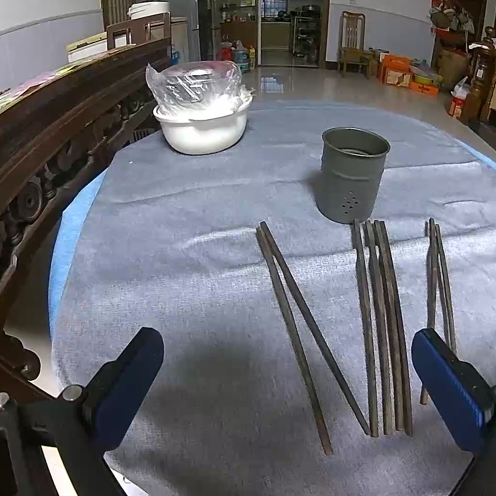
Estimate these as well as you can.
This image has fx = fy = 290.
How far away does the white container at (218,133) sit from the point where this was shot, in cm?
~46.0 centimetres

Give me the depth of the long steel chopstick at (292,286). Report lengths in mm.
~292 millimetres

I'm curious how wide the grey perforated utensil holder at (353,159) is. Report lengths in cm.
~7.2 centimetres

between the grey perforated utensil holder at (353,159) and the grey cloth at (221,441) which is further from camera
the grey perforated utensil holder

